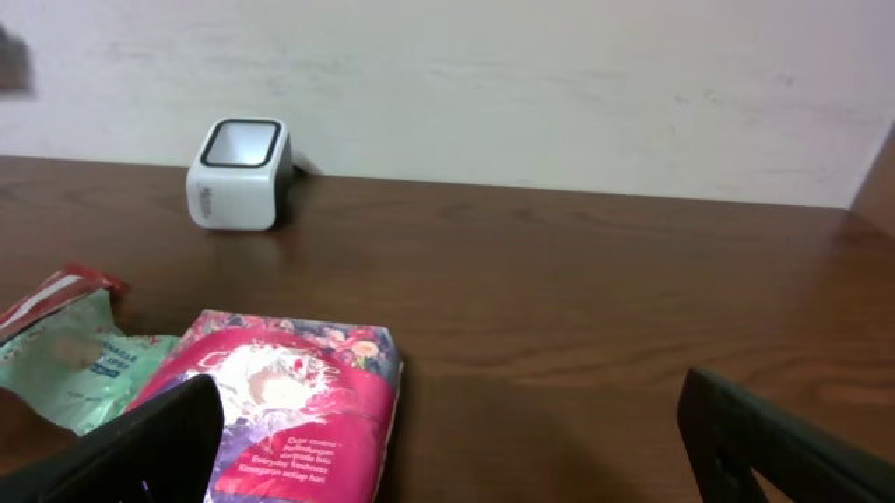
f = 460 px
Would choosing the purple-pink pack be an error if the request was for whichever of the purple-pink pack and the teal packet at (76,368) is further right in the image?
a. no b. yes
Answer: a. no
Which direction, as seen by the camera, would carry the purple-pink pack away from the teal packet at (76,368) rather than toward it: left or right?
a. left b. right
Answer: b. right
